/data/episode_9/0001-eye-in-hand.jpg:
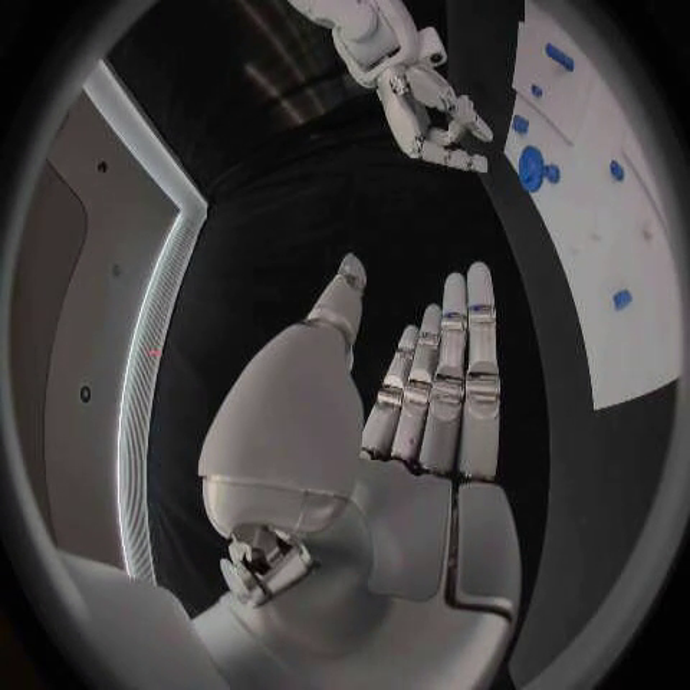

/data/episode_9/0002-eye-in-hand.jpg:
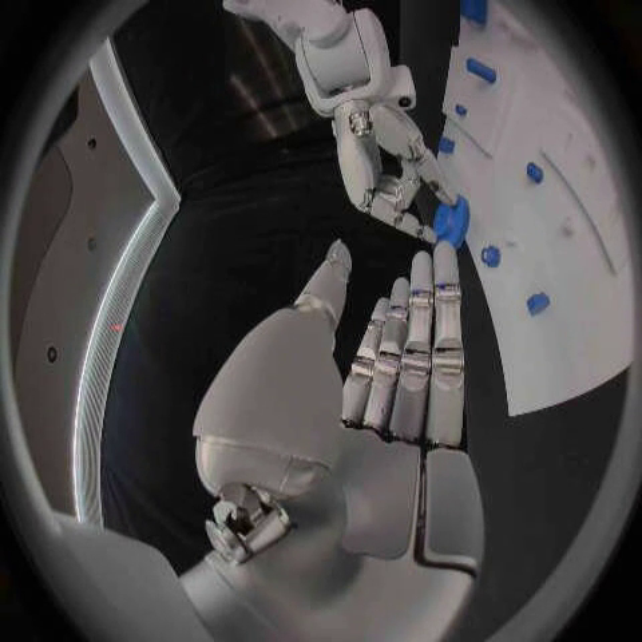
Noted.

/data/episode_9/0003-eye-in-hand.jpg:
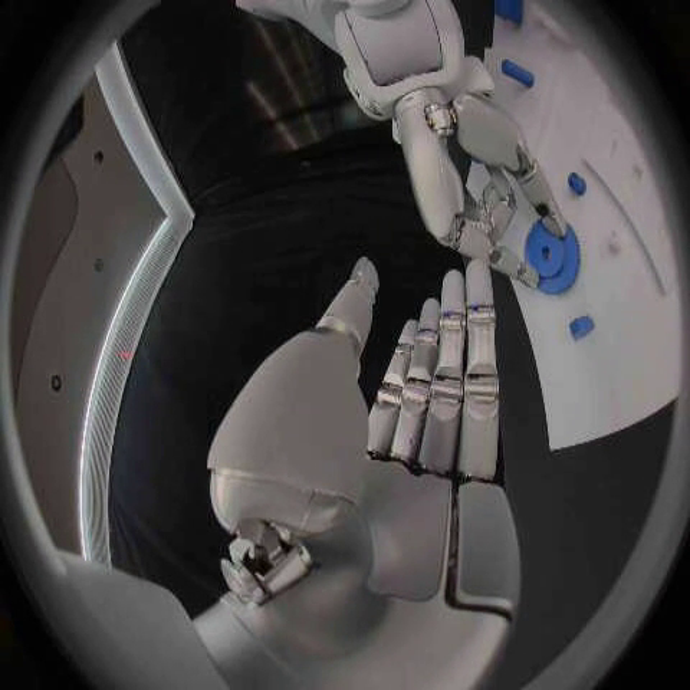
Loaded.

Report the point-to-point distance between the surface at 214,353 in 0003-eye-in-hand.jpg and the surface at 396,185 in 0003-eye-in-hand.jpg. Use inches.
47.3 inches
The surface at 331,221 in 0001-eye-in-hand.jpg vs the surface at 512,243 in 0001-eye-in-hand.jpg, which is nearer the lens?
the surface at 512,243 in 0001-eye-in-hand.jpg
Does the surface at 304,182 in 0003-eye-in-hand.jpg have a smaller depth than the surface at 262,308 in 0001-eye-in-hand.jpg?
no
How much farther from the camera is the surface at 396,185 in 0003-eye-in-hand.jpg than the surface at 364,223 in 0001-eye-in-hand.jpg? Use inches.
8.8 inches
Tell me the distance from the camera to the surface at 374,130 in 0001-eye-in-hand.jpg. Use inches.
36.4 inches
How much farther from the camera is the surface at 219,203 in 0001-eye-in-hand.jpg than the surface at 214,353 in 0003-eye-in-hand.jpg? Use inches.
17.0 inches
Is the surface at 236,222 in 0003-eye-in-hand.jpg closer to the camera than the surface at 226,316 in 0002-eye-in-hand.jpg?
no
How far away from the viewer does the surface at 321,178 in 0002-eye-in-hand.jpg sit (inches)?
39.5 inches
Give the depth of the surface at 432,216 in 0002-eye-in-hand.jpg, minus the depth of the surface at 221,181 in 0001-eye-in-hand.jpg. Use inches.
-27.2 inches
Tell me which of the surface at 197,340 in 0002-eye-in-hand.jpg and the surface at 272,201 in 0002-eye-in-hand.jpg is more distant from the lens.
the surface at 272,201 in 0002-eye-in-hand.jpg
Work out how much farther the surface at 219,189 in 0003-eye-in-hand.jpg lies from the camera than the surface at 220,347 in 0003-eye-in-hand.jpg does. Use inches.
12.7 inches
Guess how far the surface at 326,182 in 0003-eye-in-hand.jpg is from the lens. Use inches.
42.0 inches
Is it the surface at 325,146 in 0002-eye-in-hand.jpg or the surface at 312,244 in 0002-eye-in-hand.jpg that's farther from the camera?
the surface at 325,146 in 0002-eye-in-hand.jpg
